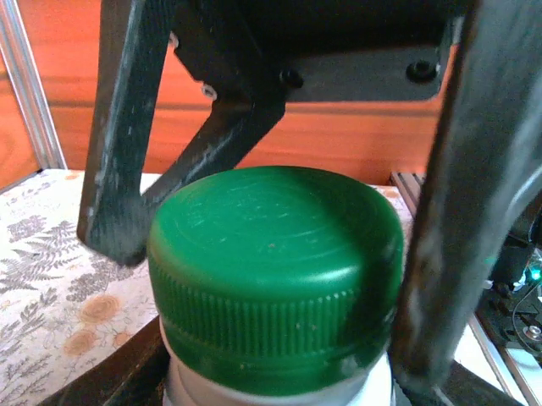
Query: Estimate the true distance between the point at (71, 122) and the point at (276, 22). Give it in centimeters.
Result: 73 cm.
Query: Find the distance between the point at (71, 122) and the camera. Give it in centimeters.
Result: 69 cm.
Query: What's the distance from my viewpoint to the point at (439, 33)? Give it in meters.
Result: 0.08 m.
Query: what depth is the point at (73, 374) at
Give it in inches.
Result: 11 in.
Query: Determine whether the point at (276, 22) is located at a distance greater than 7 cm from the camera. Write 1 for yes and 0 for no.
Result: 1
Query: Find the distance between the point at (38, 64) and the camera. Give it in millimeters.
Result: 637 mm.
